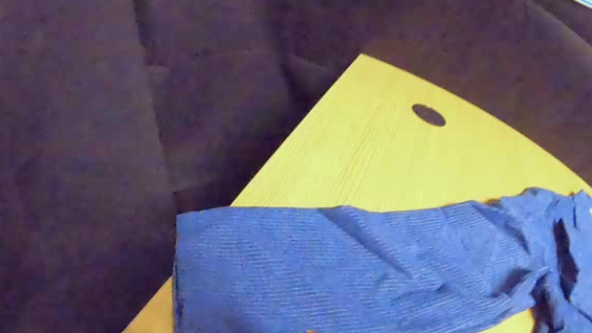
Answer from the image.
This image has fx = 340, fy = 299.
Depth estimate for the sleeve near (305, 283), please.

0.234 metres

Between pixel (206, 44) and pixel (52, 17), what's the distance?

0.251 metres

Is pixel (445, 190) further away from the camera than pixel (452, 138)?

no

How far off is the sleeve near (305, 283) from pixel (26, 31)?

0.405 metres

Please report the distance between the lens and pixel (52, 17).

0.275 metres

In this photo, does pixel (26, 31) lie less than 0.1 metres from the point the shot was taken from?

no

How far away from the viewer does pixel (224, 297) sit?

0.211 metres

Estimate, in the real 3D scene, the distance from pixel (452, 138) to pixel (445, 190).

0.121 metres

